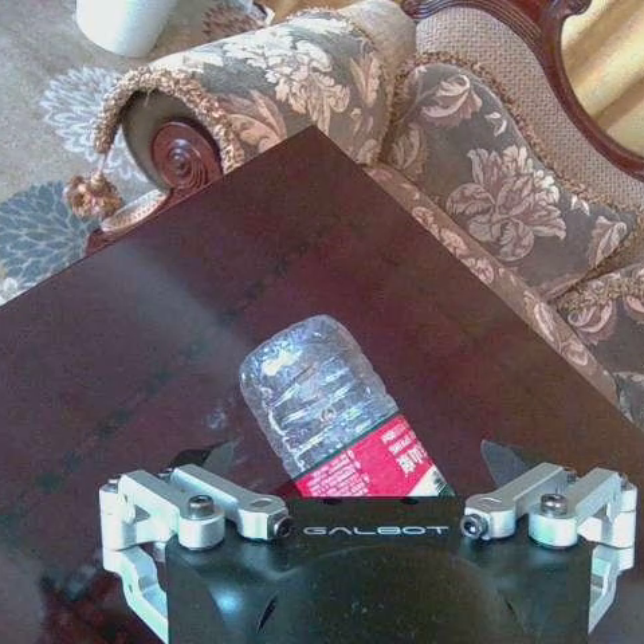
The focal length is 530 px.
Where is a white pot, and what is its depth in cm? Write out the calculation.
Location: (125, 27)
Edge pixels: (81, 28), (163, 28)
Span in the image = 163 - 81 = 82 px
Actual span ~ 24.3 cm
Distance from the camera = focal length * actual span / span in the image = 530 * 24.3 / 82 = 157.1 cm
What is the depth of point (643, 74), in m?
1.716
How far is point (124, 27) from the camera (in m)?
1.591
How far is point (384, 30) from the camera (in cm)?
127.6
